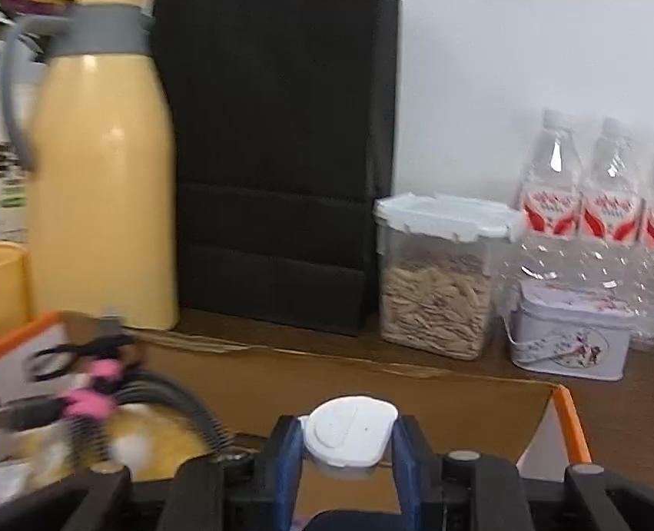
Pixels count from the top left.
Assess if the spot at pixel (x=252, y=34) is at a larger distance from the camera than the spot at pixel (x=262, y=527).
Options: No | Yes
Yes
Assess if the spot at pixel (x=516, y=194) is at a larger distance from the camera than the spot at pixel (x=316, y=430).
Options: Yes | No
Yes
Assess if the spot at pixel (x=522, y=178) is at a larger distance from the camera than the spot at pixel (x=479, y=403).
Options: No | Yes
Yes
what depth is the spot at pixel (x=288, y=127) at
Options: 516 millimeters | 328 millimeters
516 millimeters
